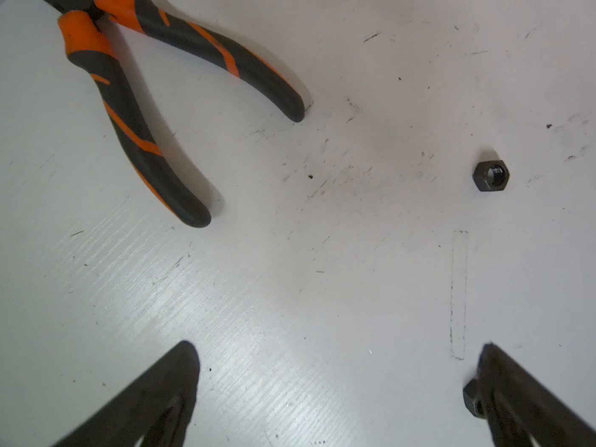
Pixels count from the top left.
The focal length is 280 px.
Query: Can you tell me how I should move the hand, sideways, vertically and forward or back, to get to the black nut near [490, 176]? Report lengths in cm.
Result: Right: 11 centimetres, up: 1 centimetre and forward: 13 centimetres.
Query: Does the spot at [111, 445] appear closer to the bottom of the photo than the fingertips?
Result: Yes.
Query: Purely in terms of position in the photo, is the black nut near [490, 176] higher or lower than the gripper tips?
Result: In the photo, the black nut near [490, 176] appears higher than the gripper tips.
